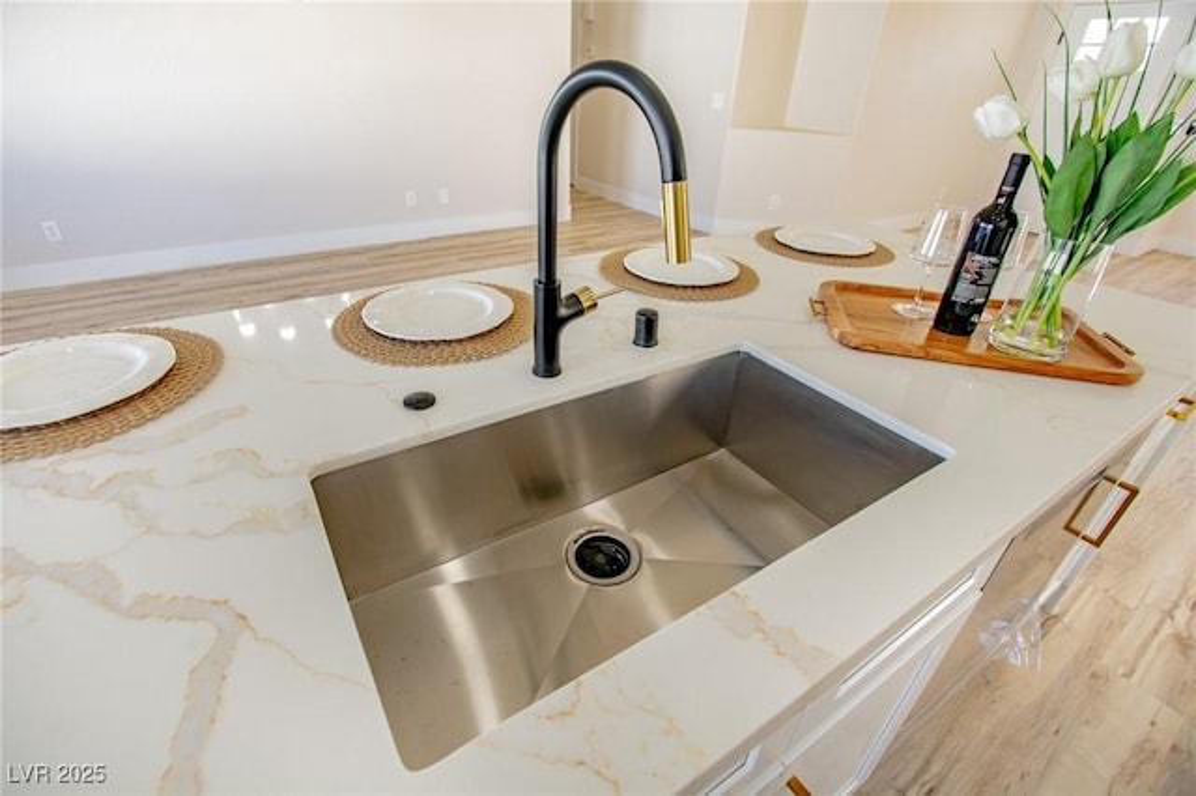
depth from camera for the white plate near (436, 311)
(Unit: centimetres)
110.6 cm
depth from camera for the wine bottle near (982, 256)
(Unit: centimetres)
103.6 cm
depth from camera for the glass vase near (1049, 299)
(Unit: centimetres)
104.0 cm
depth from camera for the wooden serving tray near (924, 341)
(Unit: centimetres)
108.3 cm
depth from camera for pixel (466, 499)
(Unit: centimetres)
94.7 cm
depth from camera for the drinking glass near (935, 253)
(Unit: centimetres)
113.3 cm
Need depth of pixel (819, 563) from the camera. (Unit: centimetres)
69.5 cm
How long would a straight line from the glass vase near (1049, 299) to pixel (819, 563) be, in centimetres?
67.5 cm
